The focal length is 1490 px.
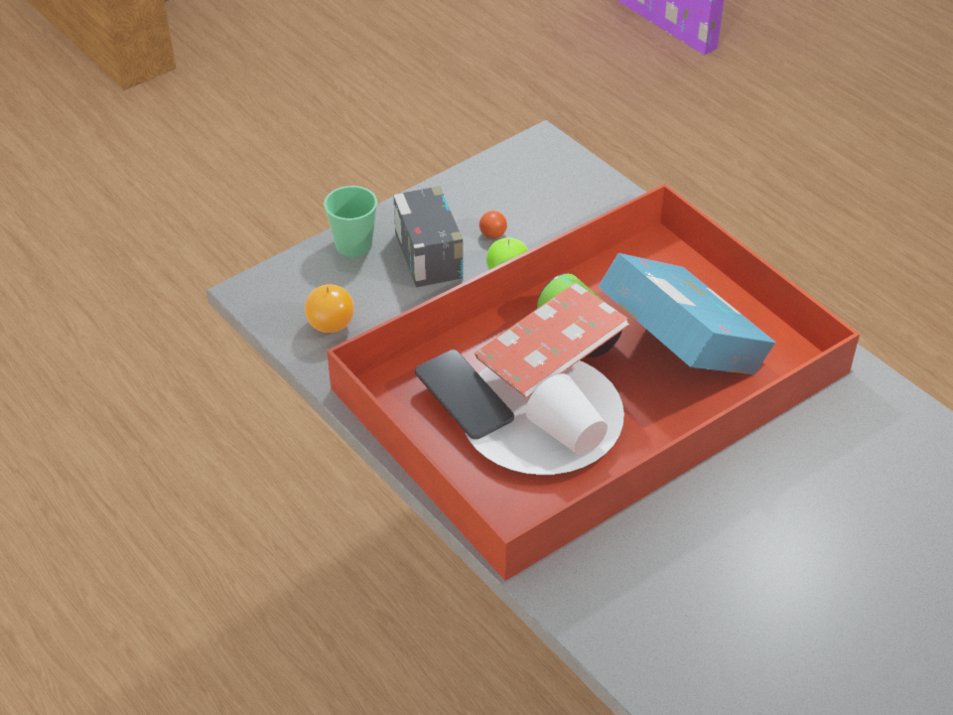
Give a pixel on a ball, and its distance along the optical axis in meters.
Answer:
(492, 224), 2.239 meters

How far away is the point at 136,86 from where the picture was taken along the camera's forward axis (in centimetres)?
368.6

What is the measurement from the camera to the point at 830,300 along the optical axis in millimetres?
3148

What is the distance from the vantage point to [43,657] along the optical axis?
2.53 metres

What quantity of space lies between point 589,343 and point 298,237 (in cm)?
144.6

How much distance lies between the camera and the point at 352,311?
210.9cm

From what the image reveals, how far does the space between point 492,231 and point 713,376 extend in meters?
0.41

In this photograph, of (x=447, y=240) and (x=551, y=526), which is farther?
(x=447, y=240)

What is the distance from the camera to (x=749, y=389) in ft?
6.71

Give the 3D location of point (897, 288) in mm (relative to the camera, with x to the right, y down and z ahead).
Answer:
(898, -147, 3174)

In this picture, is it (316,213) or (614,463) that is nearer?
(614,463)

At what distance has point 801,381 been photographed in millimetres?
1997

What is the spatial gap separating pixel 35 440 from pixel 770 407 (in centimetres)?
153.1

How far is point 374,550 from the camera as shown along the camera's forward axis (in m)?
2.69

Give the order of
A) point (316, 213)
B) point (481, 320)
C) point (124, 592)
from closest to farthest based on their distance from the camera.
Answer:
1. point (481, 320)
2. point (124, 592)
3. point (316, 213)

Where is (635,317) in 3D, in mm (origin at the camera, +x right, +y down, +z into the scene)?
(214, -54, 2005)

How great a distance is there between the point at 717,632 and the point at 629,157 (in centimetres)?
189.2

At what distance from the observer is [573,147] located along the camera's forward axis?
2.43 m
